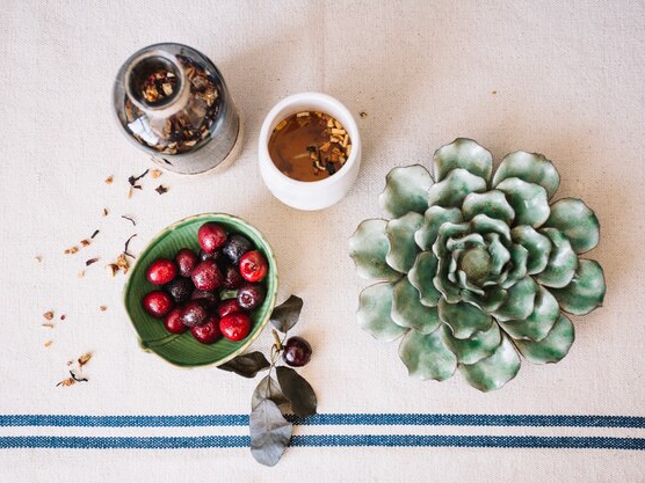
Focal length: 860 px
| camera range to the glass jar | 0.63 metres. |
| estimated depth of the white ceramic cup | 0.65 metres. |
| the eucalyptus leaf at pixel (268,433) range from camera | 0.69 metres. |
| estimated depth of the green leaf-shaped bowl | 0.68 metres. |
